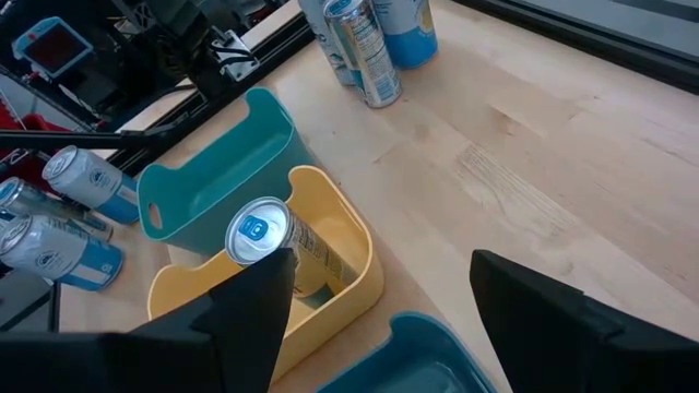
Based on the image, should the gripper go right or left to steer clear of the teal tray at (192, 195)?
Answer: Right
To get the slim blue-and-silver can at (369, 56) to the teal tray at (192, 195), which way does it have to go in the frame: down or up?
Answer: Down
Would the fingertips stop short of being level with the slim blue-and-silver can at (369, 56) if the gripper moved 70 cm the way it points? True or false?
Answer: False
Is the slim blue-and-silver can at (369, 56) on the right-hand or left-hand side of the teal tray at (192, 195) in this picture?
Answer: Right
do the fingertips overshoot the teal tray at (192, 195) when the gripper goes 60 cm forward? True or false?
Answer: True
